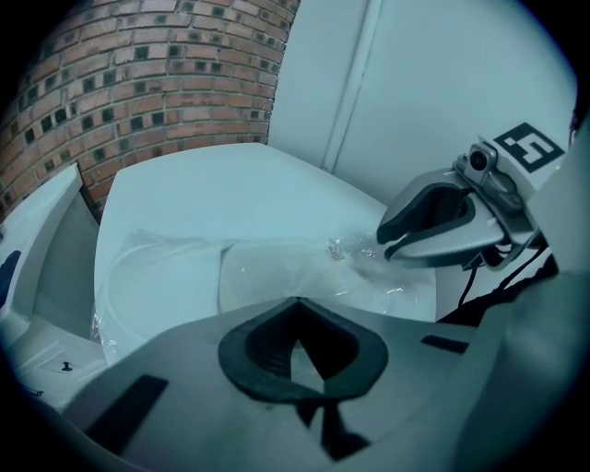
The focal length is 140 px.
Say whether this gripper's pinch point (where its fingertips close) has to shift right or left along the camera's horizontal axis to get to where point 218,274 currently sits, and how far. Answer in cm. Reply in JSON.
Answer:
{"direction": "left", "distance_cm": 9.1}

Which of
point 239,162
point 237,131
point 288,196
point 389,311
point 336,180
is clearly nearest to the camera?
point 389,311

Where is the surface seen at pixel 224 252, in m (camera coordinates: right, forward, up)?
(-0.087, 0.156, -0.024)

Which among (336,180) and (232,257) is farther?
(336,180)

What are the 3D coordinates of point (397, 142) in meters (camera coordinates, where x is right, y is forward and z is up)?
(0.311, 0.327, 0.277)

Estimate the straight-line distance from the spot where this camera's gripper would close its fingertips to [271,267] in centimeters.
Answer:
6.0

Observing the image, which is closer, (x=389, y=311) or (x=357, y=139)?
(x=389, y=311)

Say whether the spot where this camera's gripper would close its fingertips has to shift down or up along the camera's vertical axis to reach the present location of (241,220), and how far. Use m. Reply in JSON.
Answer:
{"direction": "up", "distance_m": 0.071}

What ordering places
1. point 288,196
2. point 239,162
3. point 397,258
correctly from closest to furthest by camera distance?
point 397,258
point 288,196
point 239,162

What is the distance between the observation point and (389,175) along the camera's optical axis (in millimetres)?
388

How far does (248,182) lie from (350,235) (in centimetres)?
23.9

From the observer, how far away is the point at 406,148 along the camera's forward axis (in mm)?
319

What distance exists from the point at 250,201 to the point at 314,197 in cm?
14.1

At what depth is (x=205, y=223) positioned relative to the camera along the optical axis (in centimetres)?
18.2

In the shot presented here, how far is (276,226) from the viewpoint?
8.28 inches

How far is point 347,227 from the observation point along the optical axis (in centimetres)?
25.2

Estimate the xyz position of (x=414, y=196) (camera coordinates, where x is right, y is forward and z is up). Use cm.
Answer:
(11.2, 10.7, 3.4)

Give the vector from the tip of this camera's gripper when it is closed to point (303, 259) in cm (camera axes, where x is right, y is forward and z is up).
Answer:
(0.1, 6.4, 1.9)

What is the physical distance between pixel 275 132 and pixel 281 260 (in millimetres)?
709

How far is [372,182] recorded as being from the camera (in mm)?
434

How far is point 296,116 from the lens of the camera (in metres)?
0.501

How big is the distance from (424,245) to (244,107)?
29.73 inches

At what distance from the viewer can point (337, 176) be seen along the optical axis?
51.3 cm

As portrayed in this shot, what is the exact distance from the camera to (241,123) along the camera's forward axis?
0.515 m

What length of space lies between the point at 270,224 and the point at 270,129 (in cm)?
67.8

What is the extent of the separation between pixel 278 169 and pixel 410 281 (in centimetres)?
41.3

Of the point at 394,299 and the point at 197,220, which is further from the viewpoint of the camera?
the point at 197,220
